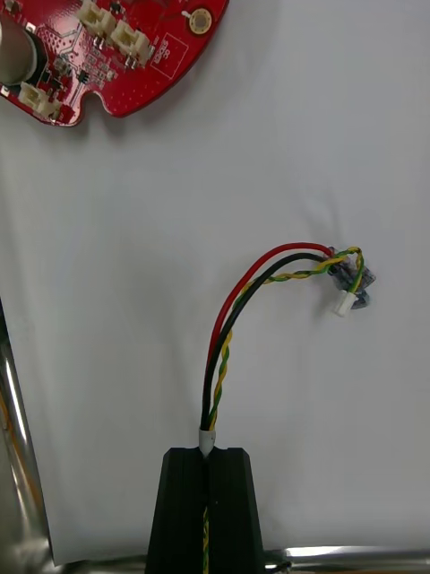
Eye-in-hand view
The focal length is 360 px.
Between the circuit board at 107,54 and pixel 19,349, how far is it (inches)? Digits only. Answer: 4.3
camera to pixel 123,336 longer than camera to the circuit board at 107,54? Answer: Yes
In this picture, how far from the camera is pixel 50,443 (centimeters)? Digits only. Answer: 15.3
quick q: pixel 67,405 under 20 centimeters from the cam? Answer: Yes
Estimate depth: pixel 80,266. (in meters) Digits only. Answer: 0.129
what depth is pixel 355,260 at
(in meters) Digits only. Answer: 0.126
